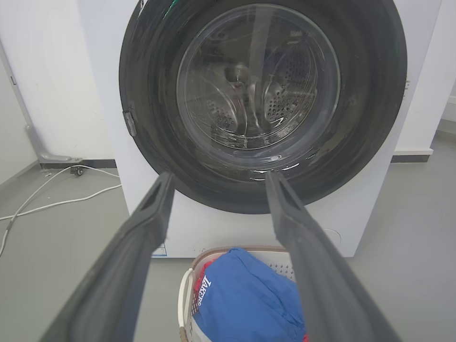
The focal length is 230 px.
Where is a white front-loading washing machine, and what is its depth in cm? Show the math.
Pixel: (254, 87)
Endpoints: (108, 128), (401, 128)
Apparent span = 401 - 108 = 293 px
Physical span ≈ 60.0 cm
Depth = focal length * physical span / apparent span = 230 * 60.0 / 293 = 47.1 cm
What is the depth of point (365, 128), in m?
0.423
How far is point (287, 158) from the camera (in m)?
0.516
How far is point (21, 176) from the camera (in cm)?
114.0
